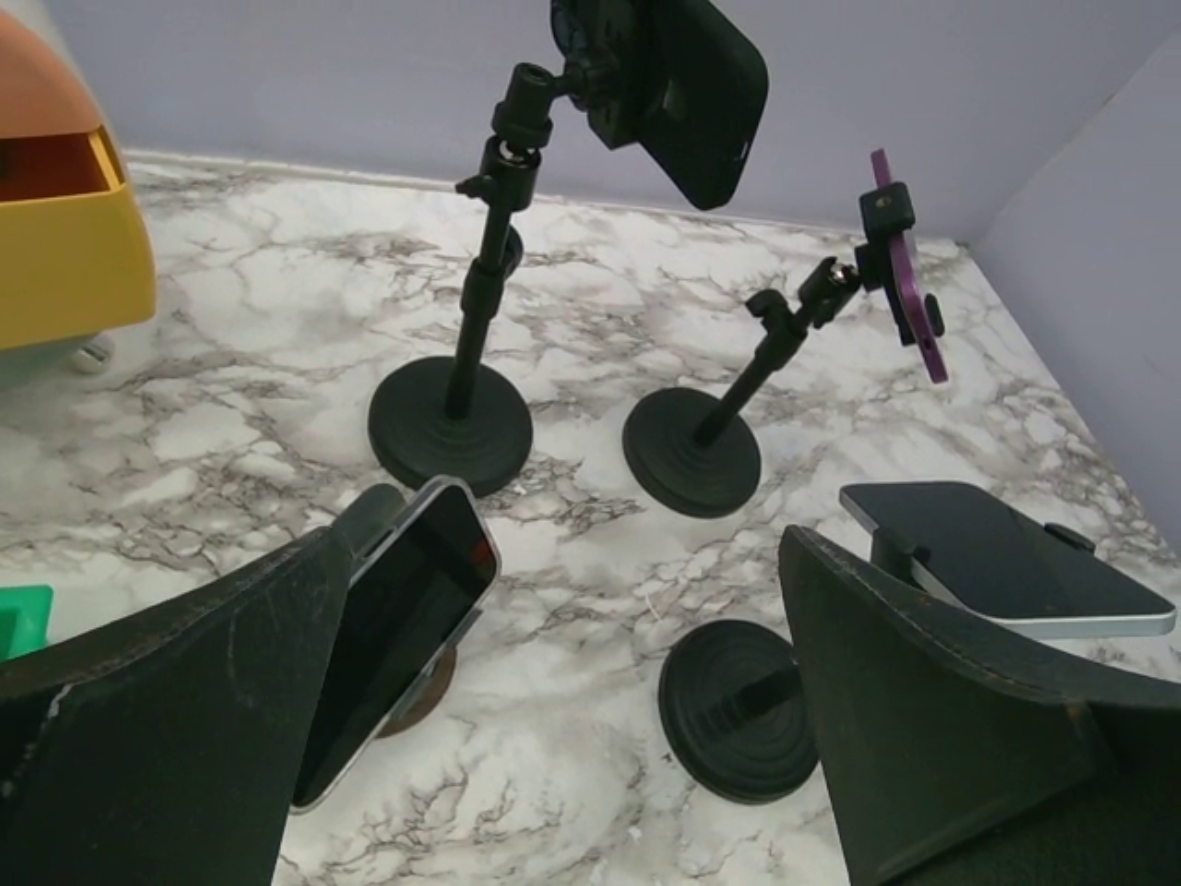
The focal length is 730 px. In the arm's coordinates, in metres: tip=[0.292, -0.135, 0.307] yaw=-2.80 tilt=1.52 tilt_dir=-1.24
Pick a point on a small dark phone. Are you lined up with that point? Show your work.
Small dark phone: pixel (397, 637)
Spot straight below the gripper: (396, 809)
Offset right in the picture ≈ -0.019 m
Offset up in the picture ≈ 0.057 m
Picture right, in the arm's axes = (cos(yaw), sin(yaw)) = (cos(-2.80), sin(-2.80)) = (-0.942, -0.335)
Picture up, in the arm's axes = (-sin(yaw), cos(yaw)) = (0.335, -0.942)
Move = offset right · picture right + offset up · picture up = -0.019 · (-0.942, -0.335) + 0.057 · (0.335, -0.942) = (0.037, -0.047) m
Goal = tip + move = (0.292, -0.135) + (0.037, -0.047) = (0.329, -0.182) m
Length of the move = √(0.037² + (-0.047)²) = 0.060 m
Lined up (within 0.02 m)? 0.060 ≥ 0.02, so no
